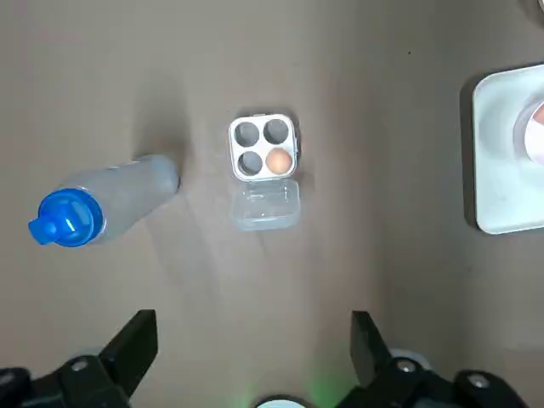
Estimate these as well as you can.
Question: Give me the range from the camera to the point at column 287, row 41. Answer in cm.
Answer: 51.1 cm.

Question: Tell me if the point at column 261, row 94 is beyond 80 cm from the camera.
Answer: No.

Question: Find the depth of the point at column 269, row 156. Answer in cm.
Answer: 51.6 cm.

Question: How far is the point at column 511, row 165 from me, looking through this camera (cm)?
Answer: 54.5 cm.

